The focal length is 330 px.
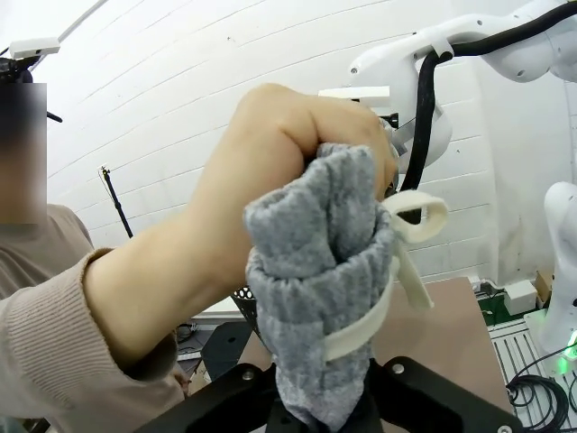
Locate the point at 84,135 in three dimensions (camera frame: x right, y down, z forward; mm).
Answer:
(-1473, -612, 1981)

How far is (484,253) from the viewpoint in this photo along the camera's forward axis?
159.5cm

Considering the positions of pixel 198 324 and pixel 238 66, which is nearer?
pixel 238 66

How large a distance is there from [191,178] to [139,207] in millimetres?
513

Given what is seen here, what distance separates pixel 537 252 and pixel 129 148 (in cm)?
259.3

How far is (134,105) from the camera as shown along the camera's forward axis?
1.810 m

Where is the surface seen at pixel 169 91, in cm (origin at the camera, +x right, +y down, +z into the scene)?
(-69.5, -75.7, 172.9)

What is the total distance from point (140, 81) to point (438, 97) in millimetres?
1694

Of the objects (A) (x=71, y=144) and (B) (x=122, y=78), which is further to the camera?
(A) (x=71, y=144)

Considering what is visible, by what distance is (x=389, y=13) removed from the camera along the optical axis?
1329 millimetres

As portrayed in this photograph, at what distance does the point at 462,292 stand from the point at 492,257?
112.6 cm

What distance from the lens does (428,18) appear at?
50.67 inches

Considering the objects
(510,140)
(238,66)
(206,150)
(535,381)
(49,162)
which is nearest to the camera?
(535,381)

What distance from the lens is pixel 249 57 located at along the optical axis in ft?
5.122

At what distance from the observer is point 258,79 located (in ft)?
5.266

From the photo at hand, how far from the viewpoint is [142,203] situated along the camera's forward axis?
2.092 m

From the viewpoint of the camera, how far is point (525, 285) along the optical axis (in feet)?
4.296
